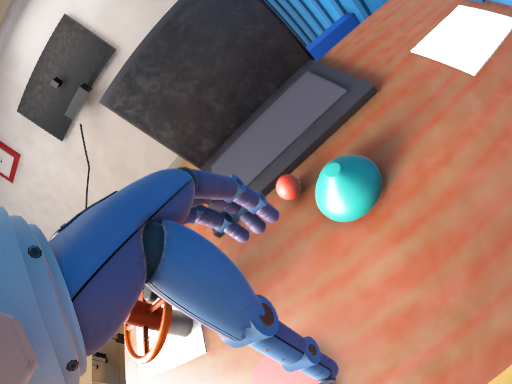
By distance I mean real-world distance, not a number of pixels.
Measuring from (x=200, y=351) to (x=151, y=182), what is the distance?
0.43 metres

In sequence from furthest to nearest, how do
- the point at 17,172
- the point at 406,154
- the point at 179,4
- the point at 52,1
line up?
the point at 17,172, the point at 52,1, the point at 179,4, the point at 406,154

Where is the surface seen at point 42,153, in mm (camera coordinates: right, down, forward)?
(-2737, -494, 2400)

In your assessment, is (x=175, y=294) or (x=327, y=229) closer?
(x=175, y=294)

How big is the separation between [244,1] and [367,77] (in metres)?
0.33

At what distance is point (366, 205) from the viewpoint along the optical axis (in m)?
0.32

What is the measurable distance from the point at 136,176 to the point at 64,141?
1.08m

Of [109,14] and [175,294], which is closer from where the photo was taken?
[175,294]

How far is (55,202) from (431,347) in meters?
4.08

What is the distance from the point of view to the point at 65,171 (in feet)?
8.72

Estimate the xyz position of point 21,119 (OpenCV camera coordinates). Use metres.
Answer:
(-2.863, -0.885, 2.046)

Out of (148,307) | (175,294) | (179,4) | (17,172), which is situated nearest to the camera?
(175,294)

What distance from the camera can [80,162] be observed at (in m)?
2.67

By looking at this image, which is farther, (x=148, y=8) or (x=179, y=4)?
(x=148, y=8)

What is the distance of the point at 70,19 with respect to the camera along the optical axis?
5.333 ft

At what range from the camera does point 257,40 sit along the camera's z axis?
0.55 metres

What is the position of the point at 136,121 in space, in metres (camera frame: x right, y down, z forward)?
(-0.310, -0.183, 0.589)

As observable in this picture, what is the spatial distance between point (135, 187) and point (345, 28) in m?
1.16

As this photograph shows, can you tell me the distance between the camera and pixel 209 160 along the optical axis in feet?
2.35

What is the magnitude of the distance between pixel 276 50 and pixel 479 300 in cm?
64.7

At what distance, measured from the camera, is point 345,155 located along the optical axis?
14.60 inches

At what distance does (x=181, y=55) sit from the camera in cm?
52.3

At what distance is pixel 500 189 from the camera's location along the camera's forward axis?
0.660 feet
